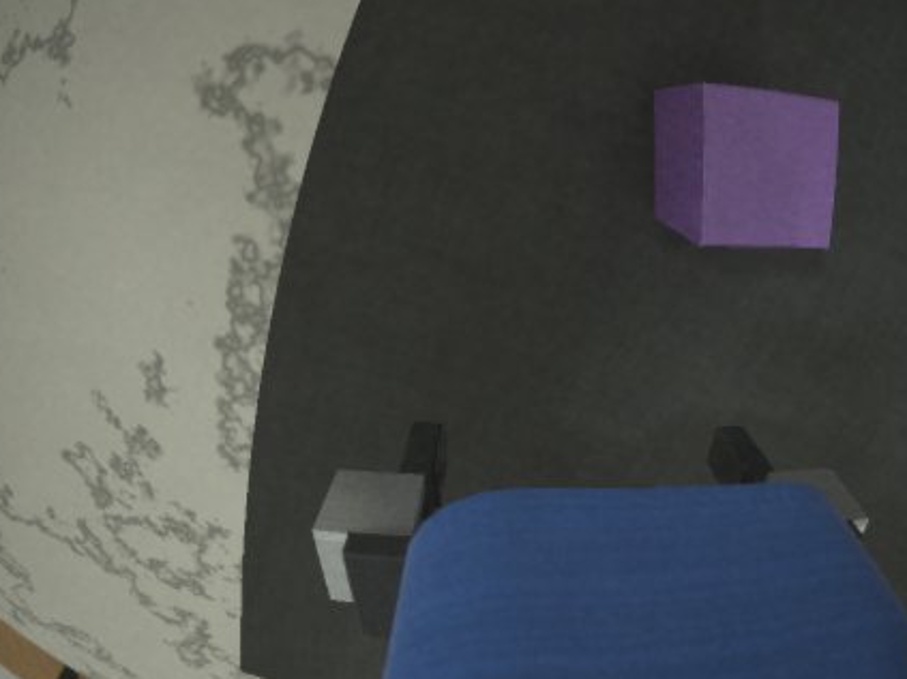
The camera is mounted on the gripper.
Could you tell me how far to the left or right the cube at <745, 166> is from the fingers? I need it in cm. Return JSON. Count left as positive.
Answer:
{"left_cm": -3.0}
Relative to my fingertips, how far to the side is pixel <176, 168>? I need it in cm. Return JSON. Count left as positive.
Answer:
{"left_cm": 11.9}
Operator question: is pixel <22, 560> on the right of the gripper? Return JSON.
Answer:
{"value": false}
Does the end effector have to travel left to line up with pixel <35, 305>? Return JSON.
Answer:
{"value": true}
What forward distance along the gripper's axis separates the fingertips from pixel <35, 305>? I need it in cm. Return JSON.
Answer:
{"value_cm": 3.3}
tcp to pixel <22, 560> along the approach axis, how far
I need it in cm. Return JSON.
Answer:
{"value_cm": 3.7}
